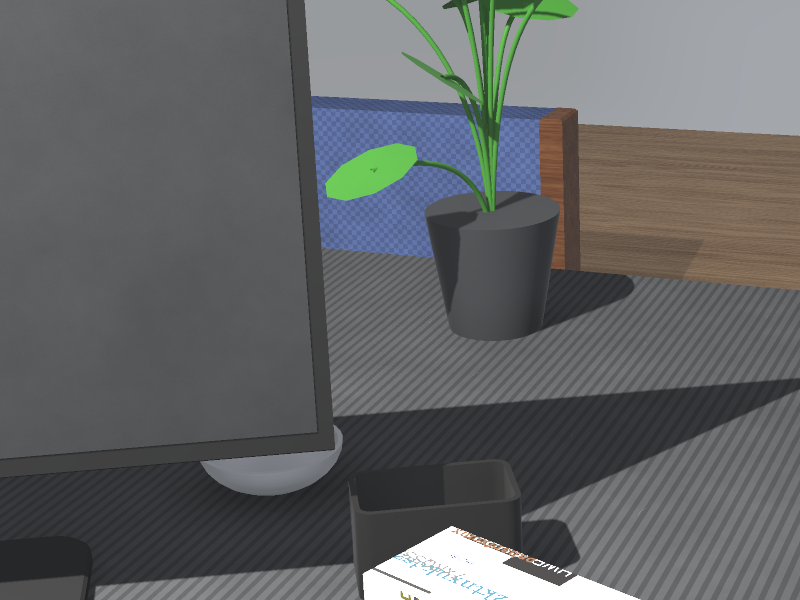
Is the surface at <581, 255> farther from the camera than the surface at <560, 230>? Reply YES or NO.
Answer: YES
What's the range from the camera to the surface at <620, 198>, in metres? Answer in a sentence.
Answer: I'd estimate 4.95 m.
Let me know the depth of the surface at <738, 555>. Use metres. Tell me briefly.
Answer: 0.98 m, roughly.
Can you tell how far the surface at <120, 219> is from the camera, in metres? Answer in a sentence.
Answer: It's about 0.88 m away.
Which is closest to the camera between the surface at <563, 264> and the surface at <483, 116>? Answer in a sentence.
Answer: The surface at <483, 116> is closer to the camera.
